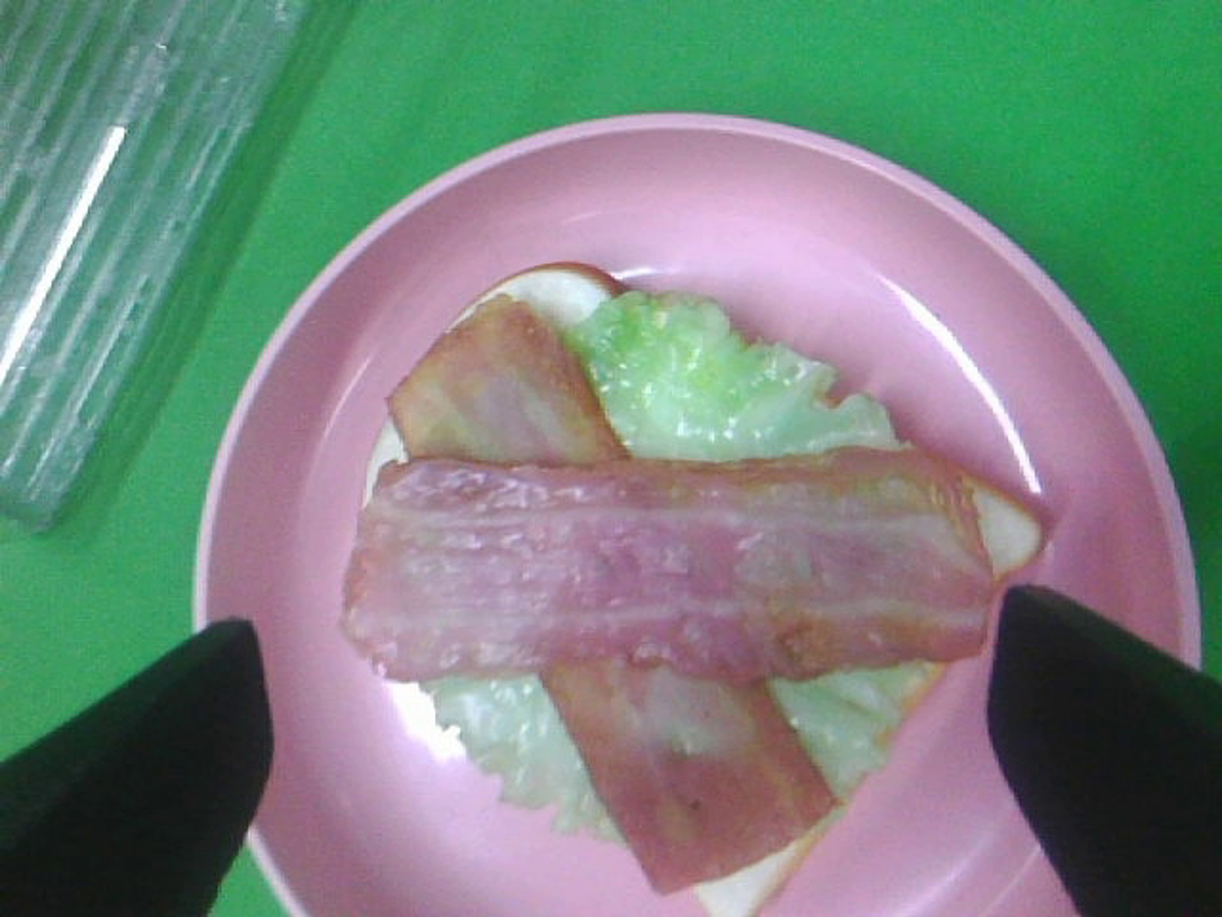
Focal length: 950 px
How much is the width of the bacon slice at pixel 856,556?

The bacon slice at pixel 856,556: about 0.042 m.

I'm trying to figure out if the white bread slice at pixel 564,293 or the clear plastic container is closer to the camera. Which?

The white bread slice is closer.

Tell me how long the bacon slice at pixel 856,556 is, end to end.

around 0.134 m

